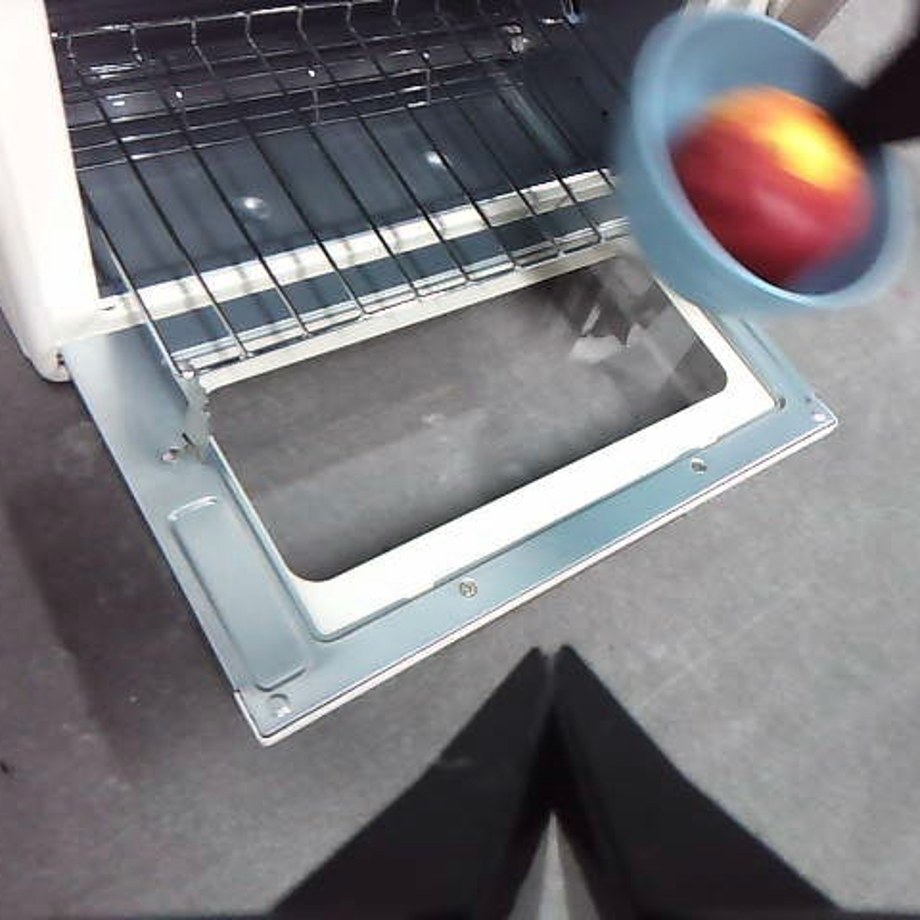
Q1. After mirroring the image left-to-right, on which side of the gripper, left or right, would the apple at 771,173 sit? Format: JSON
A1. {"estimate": "left"}

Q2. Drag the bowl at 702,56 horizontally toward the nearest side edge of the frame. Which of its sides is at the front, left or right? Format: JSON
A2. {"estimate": "right"}

